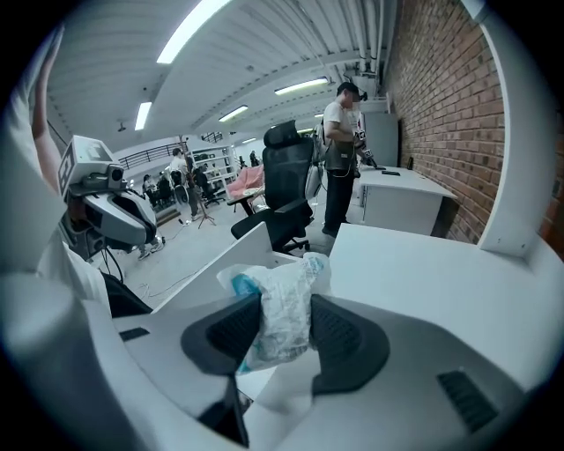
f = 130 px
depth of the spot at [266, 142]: 100 centimetres
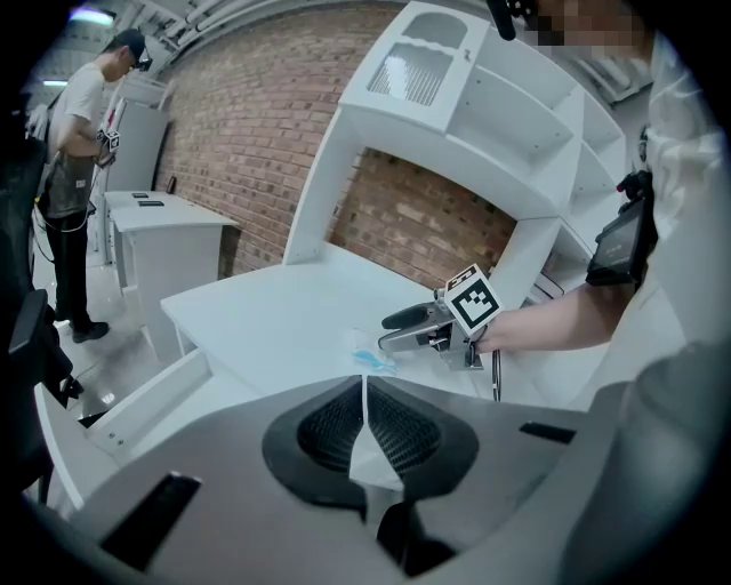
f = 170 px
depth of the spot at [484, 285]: 21 centimetres
